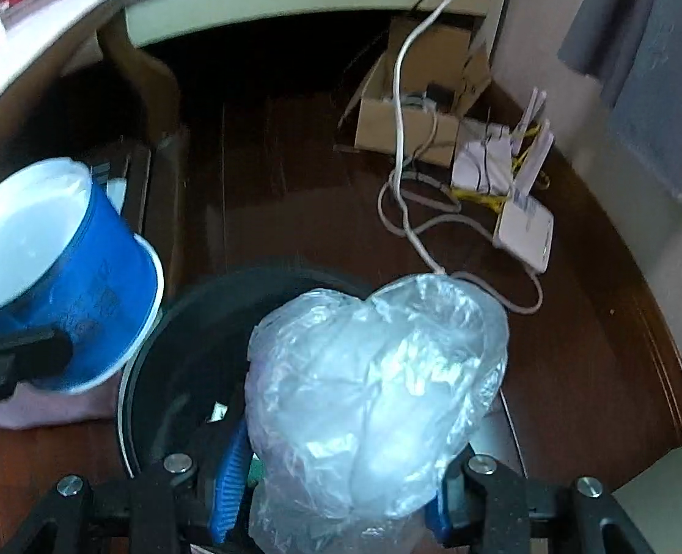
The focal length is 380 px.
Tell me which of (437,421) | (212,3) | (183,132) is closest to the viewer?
(437,421)

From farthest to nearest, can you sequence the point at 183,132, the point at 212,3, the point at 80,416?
the point at 183,132, the point at 212,3, the point at 80,416

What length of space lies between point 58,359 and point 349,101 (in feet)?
2.832

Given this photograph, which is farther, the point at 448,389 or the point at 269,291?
the point at 269,291

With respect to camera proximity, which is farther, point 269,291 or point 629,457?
point 629,457

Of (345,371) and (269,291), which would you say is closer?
(345,371)

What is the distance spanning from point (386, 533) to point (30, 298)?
4.14 inches

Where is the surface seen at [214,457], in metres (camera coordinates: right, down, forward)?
(-0.029, 0.041, 0.076)

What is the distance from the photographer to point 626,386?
0.485 meters

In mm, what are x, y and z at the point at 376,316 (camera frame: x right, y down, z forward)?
(8, 9, 81)

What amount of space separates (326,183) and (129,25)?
52.0 centimetres

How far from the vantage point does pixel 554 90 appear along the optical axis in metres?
0.629

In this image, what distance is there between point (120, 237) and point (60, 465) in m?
0.562

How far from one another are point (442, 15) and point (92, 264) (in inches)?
35.41

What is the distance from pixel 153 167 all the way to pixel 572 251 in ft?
2.647

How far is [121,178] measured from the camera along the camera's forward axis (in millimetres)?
593

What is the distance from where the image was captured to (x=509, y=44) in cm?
70.4

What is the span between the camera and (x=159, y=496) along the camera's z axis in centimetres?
5.9

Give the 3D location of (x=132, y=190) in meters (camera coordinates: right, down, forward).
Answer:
(-0.365, -0.157, 0.576)

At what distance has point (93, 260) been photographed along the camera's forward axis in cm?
8.4

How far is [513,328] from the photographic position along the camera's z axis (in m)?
0.543

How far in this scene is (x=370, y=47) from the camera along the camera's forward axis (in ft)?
2.768

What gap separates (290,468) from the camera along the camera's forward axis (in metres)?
0.069
